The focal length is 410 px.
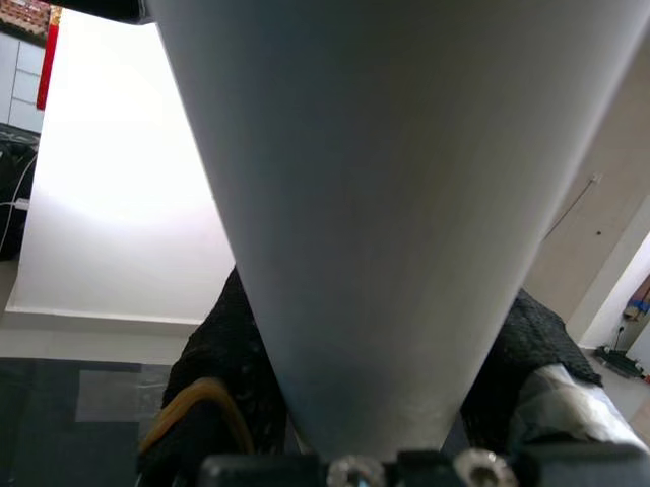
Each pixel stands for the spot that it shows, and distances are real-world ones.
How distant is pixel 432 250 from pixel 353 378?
0.94 inches

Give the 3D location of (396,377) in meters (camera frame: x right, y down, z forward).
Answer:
(0.010, 0.021, 0.061)

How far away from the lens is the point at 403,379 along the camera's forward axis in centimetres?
6.2

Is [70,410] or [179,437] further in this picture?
[70,410]

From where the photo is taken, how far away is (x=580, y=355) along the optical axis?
6.6cm

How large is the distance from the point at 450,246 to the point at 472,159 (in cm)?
1.1

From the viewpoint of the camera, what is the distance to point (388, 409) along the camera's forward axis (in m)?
0.06

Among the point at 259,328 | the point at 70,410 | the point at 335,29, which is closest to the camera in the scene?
the point at 335,29

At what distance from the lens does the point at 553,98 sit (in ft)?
0.14

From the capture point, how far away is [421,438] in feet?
0.23

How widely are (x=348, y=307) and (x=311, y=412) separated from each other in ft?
0.07

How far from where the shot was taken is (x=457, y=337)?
0.06 meters

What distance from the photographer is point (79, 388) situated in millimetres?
359

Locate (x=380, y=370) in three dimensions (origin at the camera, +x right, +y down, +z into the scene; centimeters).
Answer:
(0.8, 2.0, 6.1)

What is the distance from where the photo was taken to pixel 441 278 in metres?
0.05

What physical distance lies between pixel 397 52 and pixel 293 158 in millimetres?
15

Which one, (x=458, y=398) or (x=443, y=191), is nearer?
(x=443, y=191)

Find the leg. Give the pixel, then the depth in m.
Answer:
(345, 203), 0.047 m
